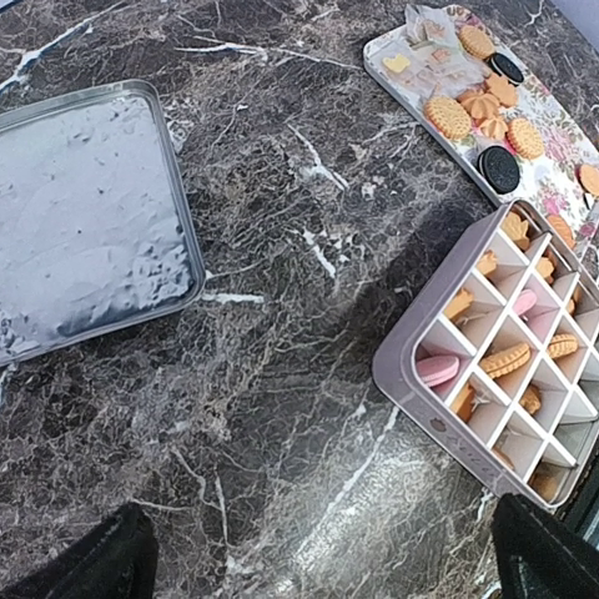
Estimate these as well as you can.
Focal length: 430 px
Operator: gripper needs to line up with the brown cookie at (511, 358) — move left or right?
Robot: right
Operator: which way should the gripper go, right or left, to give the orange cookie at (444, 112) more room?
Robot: left
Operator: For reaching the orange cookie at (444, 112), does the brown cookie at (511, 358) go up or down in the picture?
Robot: up
